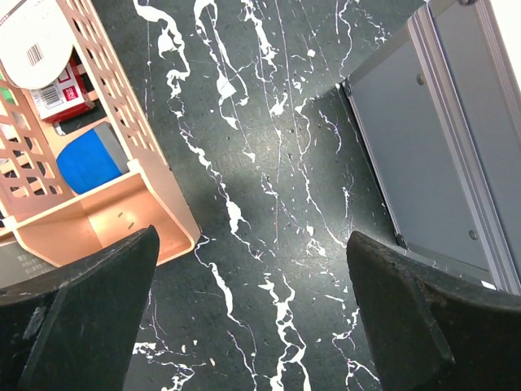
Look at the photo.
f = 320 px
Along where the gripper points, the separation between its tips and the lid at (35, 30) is 6 inches.
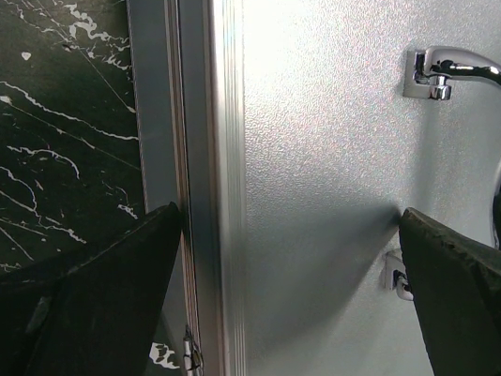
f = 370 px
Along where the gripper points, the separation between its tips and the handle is 1 inch.
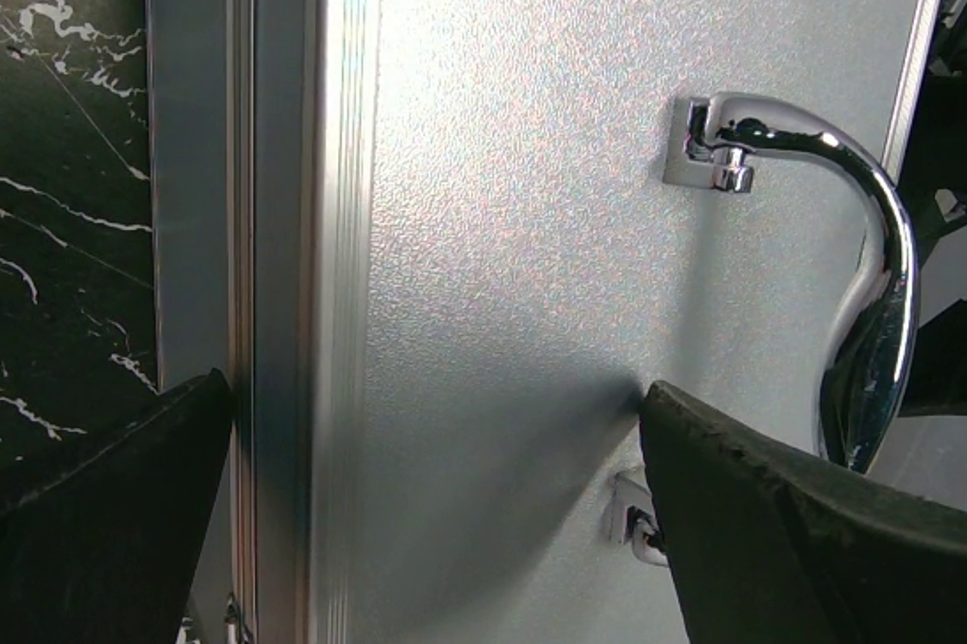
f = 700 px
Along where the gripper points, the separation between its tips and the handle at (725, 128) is 1 inch.
